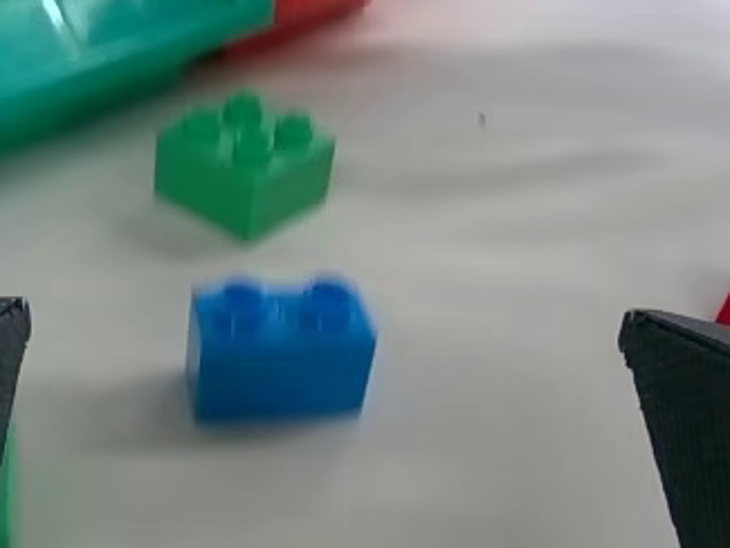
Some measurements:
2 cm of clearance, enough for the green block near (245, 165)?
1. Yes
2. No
2. No

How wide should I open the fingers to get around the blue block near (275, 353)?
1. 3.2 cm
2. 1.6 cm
1. 3.2 cm

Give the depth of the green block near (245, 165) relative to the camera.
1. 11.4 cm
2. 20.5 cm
2. 20.5 cm

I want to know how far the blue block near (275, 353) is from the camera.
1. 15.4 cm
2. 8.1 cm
1. 15.4 cm

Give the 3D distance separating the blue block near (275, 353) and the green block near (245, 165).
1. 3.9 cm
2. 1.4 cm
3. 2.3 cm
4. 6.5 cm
4. 6.5 cm

